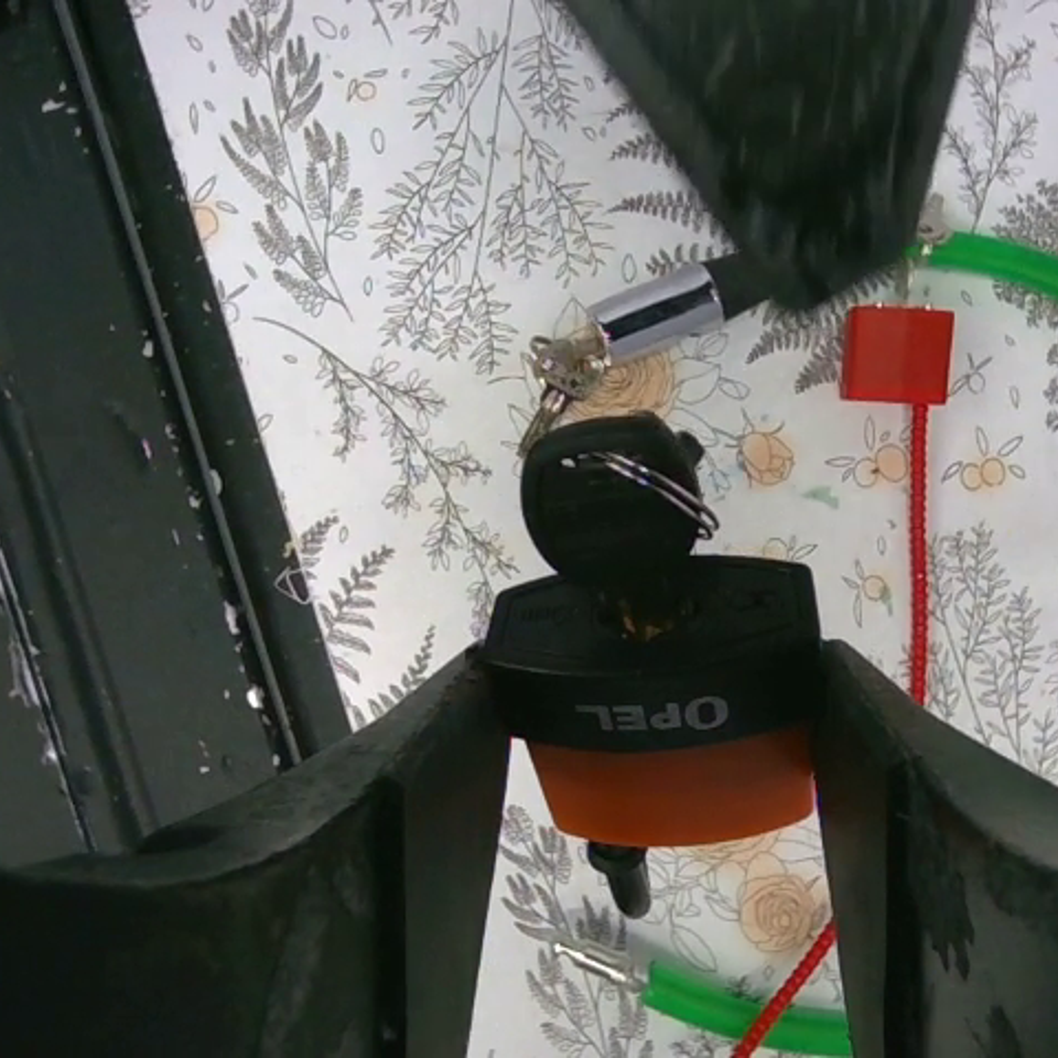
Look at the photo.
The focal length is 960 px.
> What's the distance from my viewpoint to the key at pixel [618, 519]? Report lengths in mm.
Roughly 120mm from the viewpoint.
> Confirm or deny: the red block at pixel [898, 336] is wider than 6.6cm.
No
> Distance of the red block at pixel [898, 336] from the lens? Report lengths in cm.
Looks like 30.4cm.
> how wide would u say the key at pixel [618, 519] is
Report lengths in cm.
roughly 2.4cm
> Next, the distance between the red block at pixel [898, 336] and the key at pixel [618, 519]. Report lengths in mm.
I'd say 211mm.
